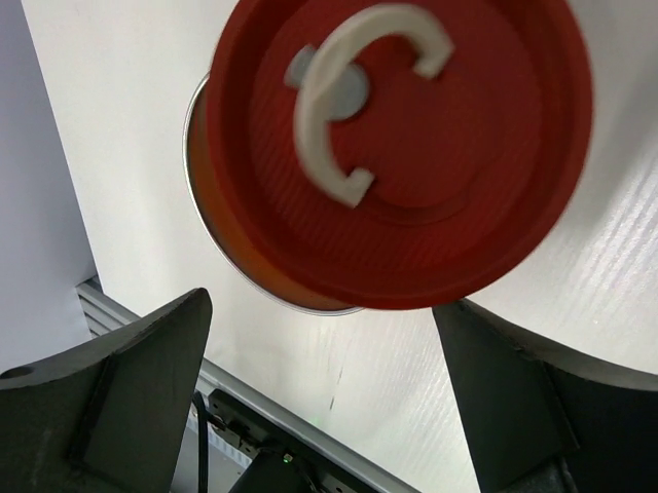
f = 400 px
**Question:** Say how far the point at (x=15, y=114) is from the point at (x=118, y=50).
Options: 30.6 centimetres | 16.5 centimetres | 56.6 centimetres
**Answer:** 16.5 centimetres

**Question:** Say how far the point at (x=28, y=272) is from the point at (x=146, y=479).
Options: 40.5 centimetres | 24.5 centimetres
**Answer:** 40.5 centimetres

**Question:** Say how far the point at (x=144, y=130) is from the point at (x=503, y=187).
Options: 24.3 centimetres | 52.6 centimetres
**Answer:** 24.3 centimetres

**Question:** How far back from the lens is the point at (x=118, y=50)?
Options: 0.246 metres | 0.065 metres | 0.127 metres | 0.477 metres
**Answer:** 0.246 metres

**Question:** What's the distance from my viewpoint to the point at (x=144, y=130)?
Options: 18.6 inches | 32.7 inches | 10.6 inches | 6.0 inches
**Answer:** 10.6 inches

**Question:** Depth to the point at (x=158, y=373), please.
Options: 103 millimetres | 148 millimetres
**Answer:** 103 millimetres

